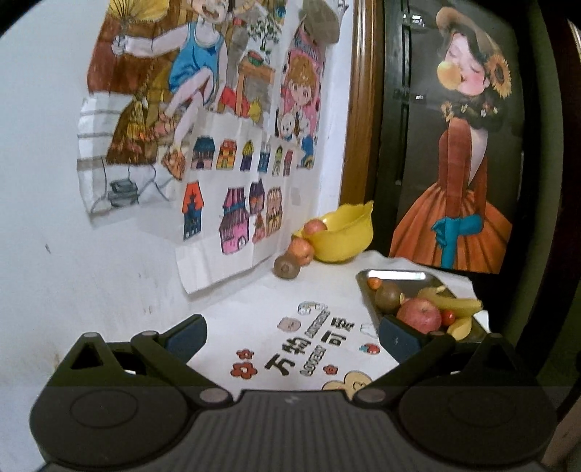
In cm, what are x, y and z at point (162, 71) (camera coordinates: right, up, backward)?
(-15.2, 21.1, -23.6)

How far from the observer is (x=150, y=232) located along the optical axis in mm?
297

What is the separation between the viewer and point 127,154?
0.779ft

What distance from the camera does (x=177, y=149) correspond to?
0.997ft

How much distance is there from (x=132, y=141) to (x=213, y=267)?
0.765ft

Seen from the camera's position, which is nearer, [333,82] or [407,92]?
[333,82]

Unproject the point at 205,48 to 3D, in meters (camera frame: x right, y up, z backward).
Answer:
(-0.120, 0.281, -0.280)

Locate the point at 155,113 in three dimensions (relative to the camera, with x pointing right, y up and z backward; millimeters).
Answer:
(-159, 161, -255)

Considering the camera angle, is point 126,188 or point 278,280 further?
point 278,280

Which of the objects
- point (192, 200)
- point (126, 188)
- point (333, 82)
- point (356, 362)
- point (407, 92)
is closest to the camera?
point (126, 188)

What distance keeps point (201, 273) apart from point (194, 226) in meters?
0.071

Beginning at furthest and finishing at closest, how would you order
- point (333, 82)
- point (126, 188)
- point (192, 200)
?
point (333, 82) > point (192, 200) > point (126, 188)

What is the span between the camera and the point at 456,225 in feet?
3.200

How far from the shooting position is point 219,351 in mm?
320

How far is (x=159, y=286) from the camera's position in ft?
1.069

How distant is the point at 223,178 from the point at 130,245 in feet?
0.606

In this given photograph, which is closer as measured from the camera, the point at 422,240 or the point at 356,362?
the point at 356,362

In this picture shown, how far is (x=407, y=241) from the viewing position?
3.380 feet

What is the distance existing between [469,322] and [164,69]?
1.852ft

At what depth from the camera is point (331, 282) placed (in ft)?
1.911

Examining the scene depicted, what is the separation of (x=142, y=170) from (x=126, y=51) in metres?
0.143

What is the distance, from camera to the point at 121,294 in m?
0.270

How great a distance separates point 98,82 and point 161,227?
0.648 feet
